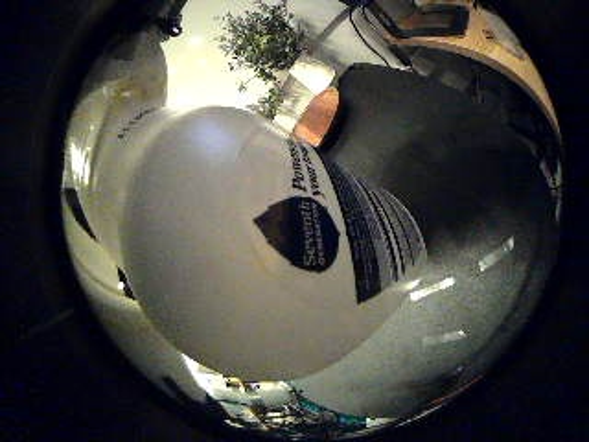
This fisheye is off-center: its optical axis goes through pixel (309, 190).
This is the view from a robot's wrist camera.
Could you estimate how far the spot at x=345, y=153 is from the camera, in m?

0.270m, roughly.

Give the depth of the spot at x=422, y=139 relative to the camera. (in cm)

Close to 14.8cm.

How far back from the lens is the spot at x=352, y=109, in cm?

29.9cm or so.

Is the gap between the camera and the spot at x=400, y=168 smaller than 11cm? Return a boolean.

false

